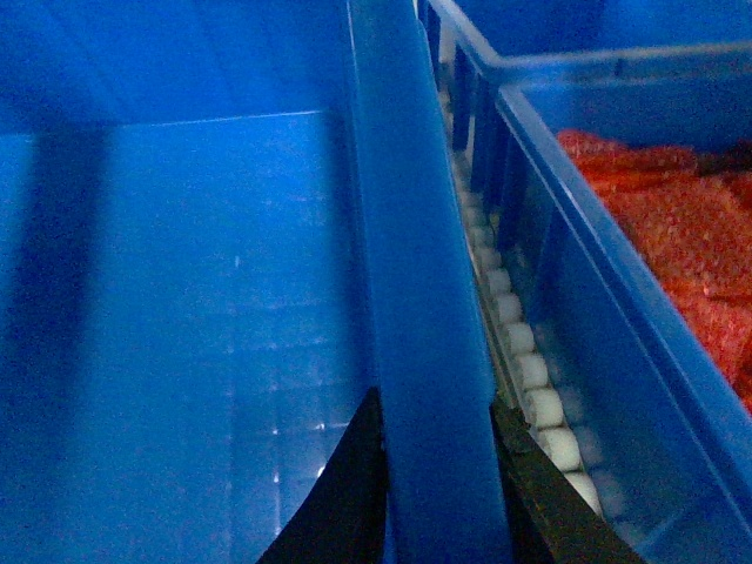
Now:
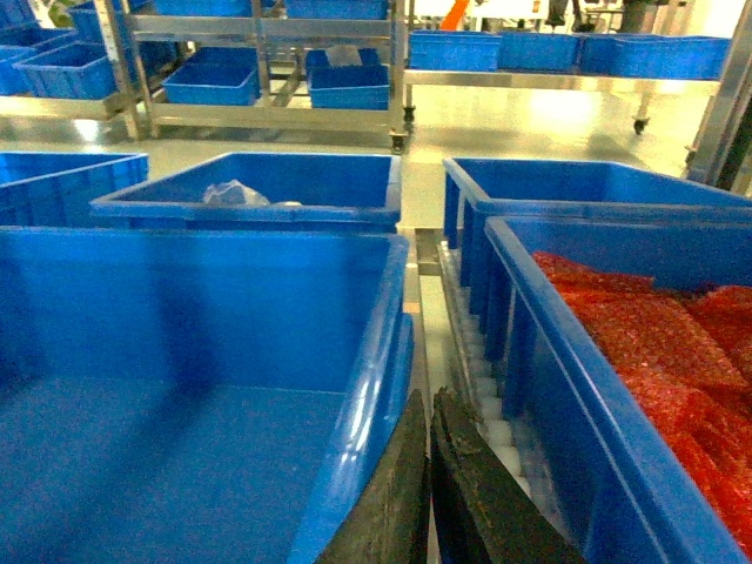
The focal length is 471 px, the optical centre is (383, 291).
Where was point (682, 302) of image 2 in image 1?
[724, 179]
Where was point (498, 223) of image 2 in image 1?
[514, 96]
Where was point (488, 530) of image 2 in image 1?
on the gripper
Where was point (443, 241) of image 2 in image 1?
hidden
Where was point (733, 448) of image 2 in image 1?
out of view
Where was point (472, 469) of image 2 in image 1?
on the gripper
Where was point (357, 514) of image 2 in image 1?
on the gripper
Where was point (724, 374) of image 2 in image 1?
out of view
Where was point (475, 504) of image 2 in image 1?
on the gripper
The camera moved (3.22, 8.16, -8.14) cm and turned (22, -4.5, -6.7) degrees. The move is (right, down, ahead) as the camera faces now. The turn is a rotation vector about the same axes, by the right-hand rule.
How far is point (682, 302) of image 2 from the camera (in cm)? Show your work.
Match in image 1: (724, 179)
Lens distortion: small
With the camera's turn undone = (724, 179) rotated by (-22, 4.5, 6.7) degrees = (784, 406)
Disparity in y = 406 − 302 = 104 px
Pixels from centre = 406 − 291 = 115 px
Depth = (focal length × move down − pixels from centre × move ahead) ÷ disparity = (471 × 8.16 − 115 × (-8.14)) ÷ 104 = (3843.36 − (-936.1)) ÷ 104 = 4779.46 ÷ 104 = 46.0 cm
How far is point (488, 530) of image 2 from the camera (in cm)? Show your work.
Match in image 1: it moves with the camera, so can't triangulate
Depth ≈ 6.3 cm
